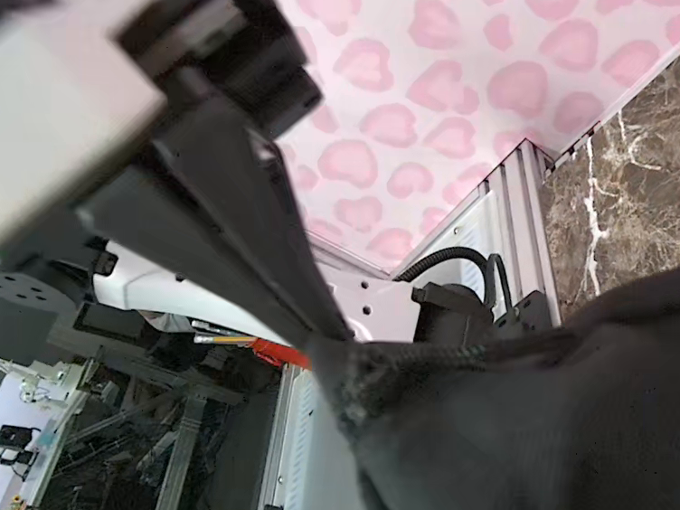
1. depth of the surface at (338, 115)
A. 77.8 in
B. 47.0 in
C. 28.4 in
C.
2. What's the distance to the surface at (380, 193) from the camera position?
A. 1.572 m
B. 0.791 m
B.
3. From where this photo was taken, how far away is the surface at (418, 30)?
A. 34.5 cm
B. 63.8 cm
B.
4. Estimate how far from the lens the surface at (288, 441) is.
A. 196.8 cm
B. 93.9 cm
B.
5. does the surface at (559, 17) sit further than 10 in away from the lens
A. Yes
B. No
A.
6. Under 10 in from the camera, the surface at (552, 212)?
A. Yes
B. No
B.
